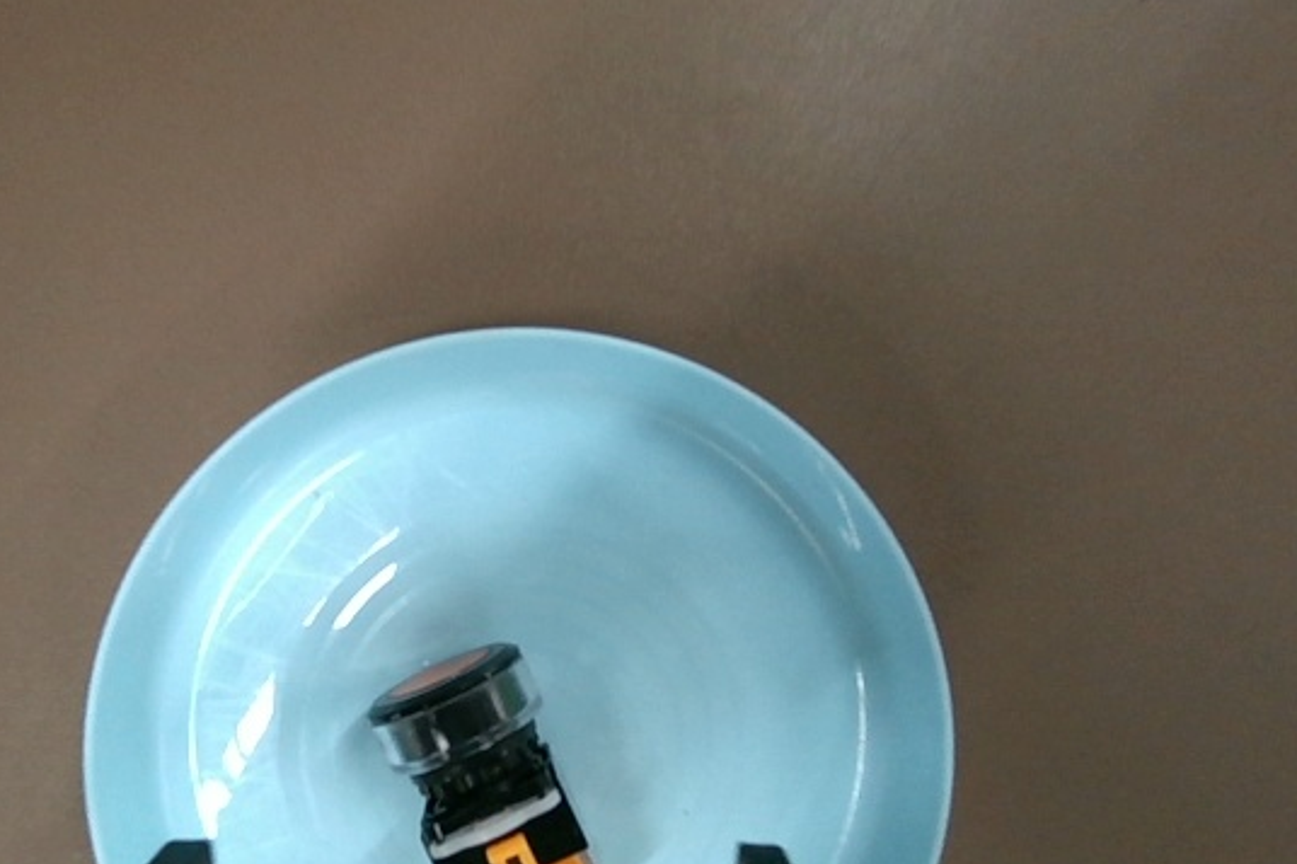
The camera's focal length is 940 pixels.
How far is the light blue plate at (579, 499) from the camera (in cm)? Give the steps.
Physical size ≈ 18.5 cm
Edges: (88, 723), (949, 723)
Size in pixels = 949 - 88 = 861 px
Distance = focal length · physical size / size in pixels = 940 · 18.5 / 861 = 20.2 cm
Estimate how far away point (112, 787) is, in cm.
20.1
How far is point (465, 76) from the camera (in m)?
0.207
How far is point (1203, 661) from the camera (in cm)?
22.2
